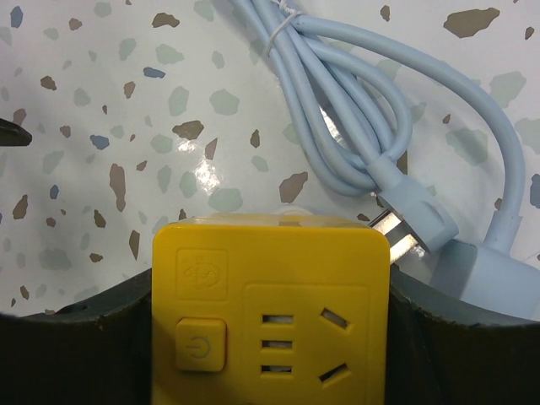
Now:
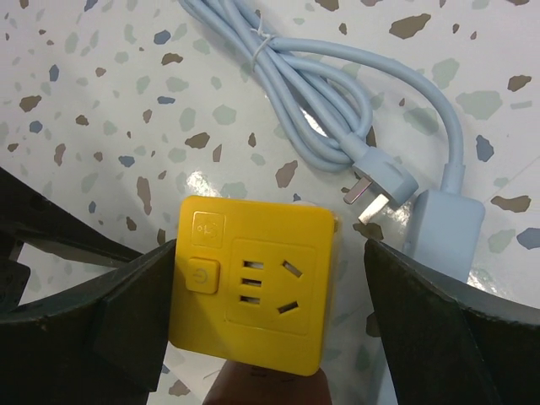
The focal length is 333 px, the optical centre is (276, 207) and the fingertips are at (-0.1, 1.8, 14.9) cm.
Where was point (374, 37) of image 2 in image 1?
[423, 30]
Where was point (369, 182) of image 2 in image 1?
[399, 221]
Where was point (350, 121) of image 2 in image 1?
[381, 135]
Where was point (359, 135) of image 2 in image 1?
[392, 157]
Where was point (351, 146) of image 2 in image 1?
[382, 172]
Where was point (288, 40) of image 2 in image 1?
[317, 22]
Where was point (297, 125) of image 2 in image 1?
[315, 132]
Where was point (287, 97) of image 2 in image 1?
[307, 95]
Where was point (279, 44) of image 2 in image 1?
[306, 25]
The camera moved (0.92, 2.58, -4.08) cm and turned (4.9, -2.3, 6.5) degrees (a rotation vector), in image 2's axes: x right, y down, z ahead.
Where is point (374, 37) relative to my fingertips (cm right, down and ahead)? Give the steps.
Match in image 1: (423, 30)
Lens distortion: small
Without the rotation = (423, 30) rotated by (-4.9, 2.3, -6.5) degrees = (414, 47)
Shift in x = 414 - 374 = 40 px
Pixels from centre = 414 - 276 = 138 px
Depth = (focal length × move right - pixels from centre × move ahead) / shift = (333 × 0.92 - 138 × (-4.08)) / 40 = (306.36 - (-563.04)) / 40 = 869.4 / 40 = 21.7 cm
Right of the camera = (x - centre x) × depth / focal length = (374 - 276) × 21.7 / 333 = 6.4 cm
Down from the camera = (y - centre y) × depth / focal length = (37 - 207) × 21.7 / 333 = -11.1 cm
From the fingertips = (right, down, depth) - fingertips = (6.4, -11.1, 21.7) - (-0.1, 1.8, 14.9) = (6.5, -12.9, 6.8) cm
Between the fingers? no
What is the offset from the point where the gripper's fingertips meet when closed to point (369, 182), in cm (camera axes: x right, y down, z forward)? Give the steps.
Match in image 1: (399, 221)
Lens distortion: small
Without the rotation = (399, 221) rotated by (-4.9, 2.3, -6.5) degrees = (418, 235)
Shift in y = 235 - 182 = 53 px
Pixels from centre = 235 - 207 = 28 px
Depth = (focal length × move down - pixels from centre × move ahead) / shift = (333 × 2.58 - 28 × (-4.08)) / 53 = (859.14 - (-114.24)) / 53 = 973.38 / 53 = 18.4 cm
Right of the camera = (x - centre x) × depth / focal length = (369 - 276) × 18.4 / 333 = 5.1 cm
Down from the camera = (y - centre y) × depth / focal length = (182 - 207) × 18.4 / 333 = -1.4 cm
From the fingertips = (right, down, depth) - fingertips = (5.1, -1.4, 18.4) - (-0.1, 1.8, 14.9) = (5.2, -3.2, 3.5) cm
Between the fingers? no
